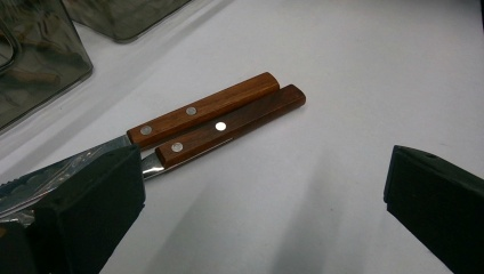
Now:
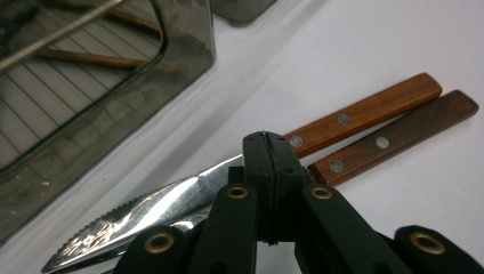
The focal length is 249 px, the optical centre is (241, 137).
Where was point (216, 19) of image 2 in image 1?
[101, 37]
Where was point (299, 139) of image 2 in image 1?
[149, 128]
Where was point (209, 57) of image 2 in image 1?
[84, 68]
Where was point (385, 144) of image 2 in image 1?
[222, 127]
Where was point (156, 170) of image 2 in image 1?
[15, 166]
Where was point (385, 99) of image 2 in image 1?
[230, 93]
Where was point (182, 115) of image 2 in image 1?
[52, 118]
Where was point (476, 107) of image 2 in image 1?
[303, 96]
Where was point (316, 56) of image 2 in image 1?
[187, 64]
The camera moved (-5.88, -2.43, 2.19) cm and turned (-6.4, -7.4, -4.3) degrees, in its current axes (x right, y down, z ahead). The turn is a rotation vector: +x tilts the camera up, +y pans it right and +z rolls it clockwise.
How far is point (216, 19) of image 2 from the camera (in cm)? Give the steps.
In image 1: (101, 37)
Lens distortion: small
Corrected for the turn = (101, 37) rotated by (6.4, 7.4, 4.3) degrees = (143, 1)
Disparity in x = 143 - 216 = -73 px
Pixels from centre = 143 - 241 = -98 px
Depth = (focal length * move right - pixels from centre * move ahead) / disparity = (249 * (-5.88) - (-98) * 2.19) / (-73) = (-1464.12 - (-214.62)) / (-73) = -1249.5 / (-73) = 17.1 cm
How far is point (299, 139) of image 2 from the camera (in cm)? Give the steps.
In image 1: (149, 128)
Lens distortion: small
Corrected for the turn = (149, 128) rotated by (6.4, 7.4, 4.3) degrees = (185, 95)
Disparity in x = 185 - 299 = -114 px
Pixels from centre = 185 - 241 = -56 px
Depth = (focal length * move right - pixels from centre * move ahead) / disparity = (249 * (-5.88) - (-56) * 2.19) / (-114) = (-1464.12 - (-122.64)) / (-114) = -1341.48 / (-114) = 11.8 cm
